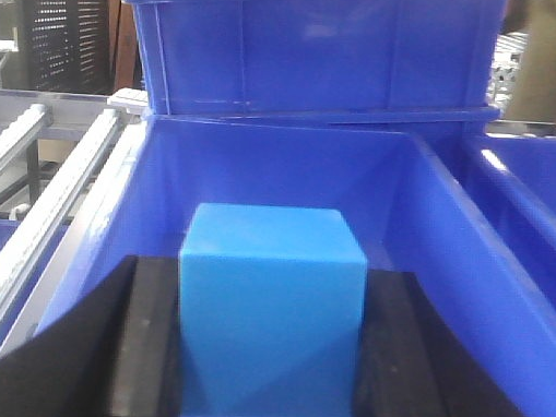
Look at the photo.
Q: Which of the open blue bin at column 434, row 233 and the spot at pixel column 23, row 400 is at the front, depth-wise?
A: The spot at pixel column 23, row 400
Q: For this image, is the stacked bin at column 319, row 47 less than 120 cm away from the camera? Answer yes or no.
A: Yes
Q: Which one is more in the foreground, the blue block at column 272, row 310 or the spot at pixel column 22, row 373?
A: The spot at pixel column 22, row 373
